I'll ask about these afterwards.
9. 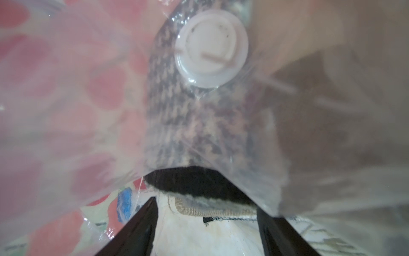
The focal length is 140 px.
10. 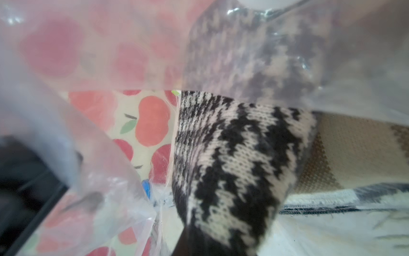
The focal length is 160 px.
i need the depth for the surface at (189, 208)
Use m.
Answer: 0.066m
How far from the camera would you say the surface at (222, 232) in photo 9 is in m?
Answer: 0.271m
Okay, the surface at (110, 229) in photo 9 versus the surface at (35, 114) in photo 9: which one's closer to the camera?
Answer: the surface at (35, 114) in photo 9
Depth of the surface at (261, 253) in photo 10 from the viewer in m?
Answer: 0.253m
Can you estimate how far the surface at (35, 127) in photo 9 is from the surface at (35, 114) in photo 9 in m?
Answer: 0.041m
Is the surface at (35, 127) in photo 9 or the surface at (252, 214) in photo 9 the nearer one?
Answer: the surface at (252, 214) in photo 9
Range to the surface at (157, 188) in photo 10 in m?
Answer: 0.476m
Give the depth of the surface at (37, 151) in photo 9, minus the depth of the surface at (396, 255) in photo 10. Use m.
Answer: 0.281m
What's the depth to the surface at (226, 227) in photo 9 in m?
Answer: 0.264m
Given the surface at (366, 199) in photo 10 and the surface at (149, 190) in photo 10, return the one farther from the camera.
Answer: the surface at (149, 190) in photo 10
